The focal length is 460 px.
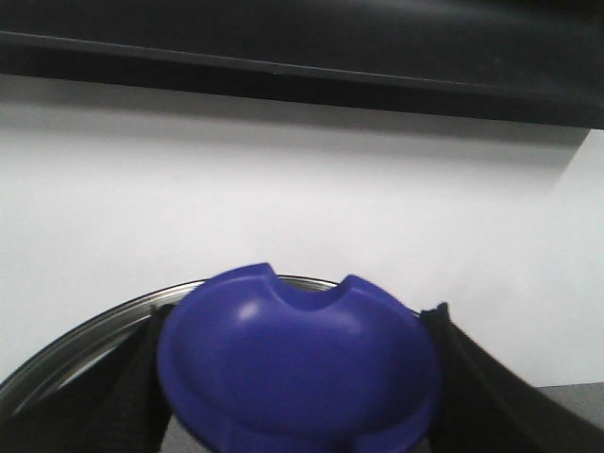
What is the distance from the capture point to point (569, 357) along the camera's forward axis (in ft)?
1.739

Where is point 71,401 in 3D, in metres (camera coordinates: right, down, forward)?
(-0.034, 0.029, 0.070)

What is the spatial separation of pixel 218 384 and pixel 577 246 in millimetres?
479

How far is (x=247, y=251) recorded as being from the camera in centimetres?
39.9

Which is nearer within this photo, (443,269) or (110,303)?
(110,303)

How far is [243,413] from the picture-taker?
94mm

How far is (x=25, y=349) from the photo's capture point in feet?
1.265

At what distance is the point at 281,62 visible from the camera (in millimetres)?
285

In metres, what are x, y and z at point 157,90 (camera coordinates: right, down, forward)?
(-0.104, -0.084, 0.335)

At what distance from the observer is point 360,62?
30.2 cm

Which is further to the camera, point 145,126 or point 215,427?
point 145,126

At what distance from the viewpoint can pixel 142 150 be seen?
0.348 meters

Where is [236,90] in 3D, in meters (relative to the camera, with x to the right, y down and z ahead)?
(-0.041, -0.072, 0.287)

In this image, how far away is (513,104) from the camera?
13.11 inches

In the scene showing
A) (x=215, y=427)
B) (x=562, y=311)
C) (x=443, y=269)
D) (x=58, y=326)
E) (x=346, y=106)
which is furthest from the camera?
(x=562, y=311)

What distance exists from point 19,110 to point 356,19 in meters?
0.236

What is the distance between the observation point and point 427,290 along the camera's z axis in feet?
1.496

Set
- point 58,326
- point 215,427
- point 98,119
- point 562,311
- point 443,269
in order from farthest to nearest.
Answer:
point 562,311, point 443,269, point 58,326, point 98,119, point 215,427

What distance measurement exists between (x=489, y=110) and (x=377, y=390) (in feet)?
0.921

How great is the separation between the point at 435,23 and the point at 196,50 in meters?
0.172

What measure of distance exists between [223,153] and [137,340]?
28.0cm

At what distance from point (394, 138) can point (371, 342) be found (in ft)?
0.990
